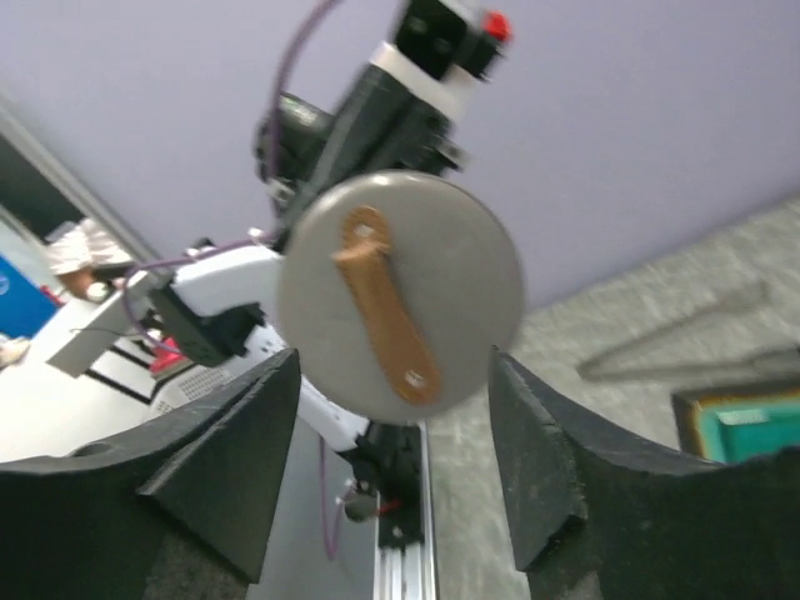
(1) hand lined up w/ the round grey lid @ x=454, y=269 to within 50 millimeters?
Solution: Yes.
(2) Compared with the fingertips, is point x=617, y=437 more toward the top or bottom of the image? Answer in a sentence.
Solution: Point x=617, y=437 is nearer the bottom of the image than the fingertips.
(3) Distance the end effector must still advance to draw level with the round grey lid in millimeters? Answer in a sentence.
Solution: The along-axis distance from the fingertips to the round grey lid works out to 51 millimeters.
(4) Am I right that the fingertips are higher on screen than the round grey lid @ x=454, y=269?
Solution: No.
